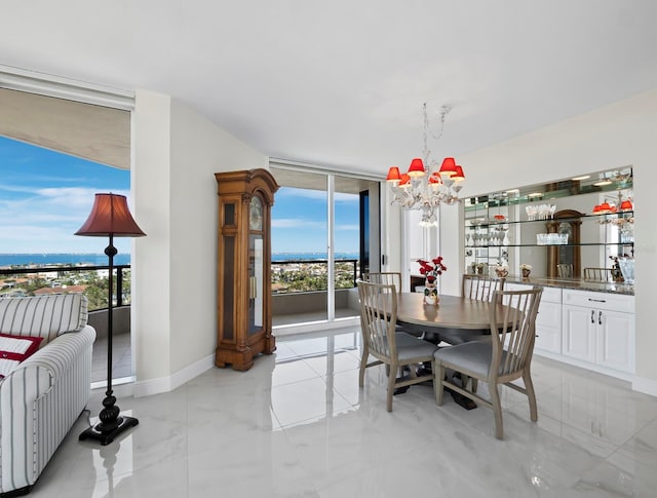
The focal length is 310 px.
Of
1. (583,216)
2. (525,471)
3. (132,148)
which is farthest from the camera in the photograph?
(583,216)

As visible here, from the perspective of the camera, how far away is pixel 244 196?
3.17 meters

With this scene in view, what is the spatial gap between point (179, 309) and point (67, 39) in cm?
210

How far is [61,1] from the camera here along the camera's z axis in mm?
1702

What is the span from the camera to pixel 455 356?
2318 millimetres

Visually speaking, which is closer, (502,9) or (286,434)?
(502,9)

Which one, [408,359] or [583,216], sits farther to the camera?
[583,216]

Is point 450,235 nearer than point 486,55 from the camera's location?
No

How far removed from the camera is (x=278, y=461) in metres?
1.81

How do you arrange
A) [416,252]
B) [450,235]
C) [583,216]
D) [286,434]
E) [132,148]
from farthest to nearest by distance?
[416,252] > [450,235] > [583,216] > [132,148] > [286,434]

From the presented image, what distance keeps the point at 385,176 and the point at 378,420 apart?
13.5 ft

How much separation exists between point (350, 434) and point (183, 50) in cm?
284

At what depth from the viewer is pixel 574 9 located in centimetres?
171

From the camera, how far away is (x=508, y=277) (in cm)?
430

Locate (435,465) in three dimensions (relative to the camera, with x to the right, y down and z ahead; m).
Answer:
(0.61, 1.24, 1.76)

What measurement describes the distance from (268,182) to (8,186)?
128 inches

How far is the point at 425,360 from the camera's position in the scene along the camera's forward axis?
2.47m

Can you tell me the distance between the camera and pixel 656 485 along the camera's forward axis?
160cm

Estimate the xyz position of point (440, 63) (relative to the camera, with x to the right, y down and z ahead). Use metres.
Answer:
(0.81, -1.34, 2.22)

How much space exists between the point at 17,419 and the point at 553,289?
14.8 ft

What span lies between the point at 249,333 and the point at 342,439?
1.64m

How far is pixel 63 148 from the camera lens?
150 inches

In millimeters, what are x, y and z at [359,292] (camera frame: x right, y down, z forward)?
(270, 372, 2652)
